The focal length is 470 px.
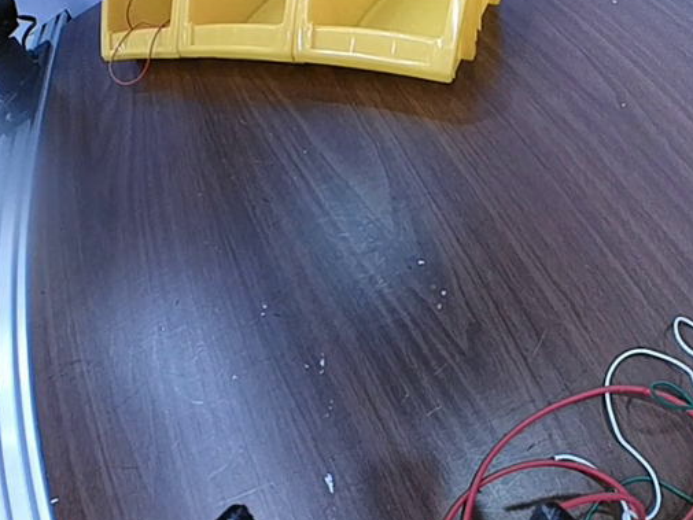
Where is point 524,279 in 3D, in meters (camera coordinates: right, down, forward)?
(0.094, 0.010, 0.233)

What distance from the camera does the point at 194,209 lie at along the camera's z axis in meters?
0.307

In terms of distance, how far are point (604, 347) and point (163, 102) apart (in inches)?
15.33

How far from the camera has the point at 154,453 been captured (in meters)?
0.230

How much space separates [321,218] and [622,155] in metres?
0.196

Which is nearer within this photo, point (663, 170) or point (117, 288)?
point (663, 170)

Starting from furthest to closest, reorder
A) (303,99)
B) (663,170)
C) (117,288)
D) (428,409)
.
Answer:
(303,99) → (117,288) → (663,170) → (428,409)

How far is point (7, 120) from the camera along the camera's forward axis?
458 millimetres

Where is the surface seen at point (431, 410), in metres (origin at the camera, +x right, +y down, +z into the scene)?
(0.040, 0.072, 0.212)

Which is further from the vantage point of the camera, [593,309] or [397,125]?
[397,125]

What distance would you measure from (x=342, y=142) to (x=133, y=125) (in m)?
0.204

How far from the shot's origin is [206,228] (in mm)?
296

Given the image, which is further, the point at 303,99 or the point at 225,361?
the point at 303,99

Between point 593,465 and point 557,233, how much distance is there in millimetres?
127

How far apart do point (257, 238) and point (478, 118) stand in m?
0.163

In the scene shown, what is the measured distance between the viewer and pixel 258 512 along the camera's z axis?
0.670ft

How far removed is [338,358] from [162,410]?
0.107 m

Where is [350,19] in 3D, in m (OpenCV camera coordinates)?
(0.000, -0.201, 0.355)

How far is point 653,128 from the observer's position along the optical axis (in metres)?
0.262

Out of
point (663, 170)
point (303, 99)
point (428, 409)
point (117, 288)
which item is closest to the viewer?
point (428, 409)

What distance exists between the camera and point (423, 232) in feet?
0.850

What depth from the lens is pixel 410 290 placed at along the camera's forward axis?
0.801 ft

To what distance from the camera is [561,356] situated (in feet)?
0.686
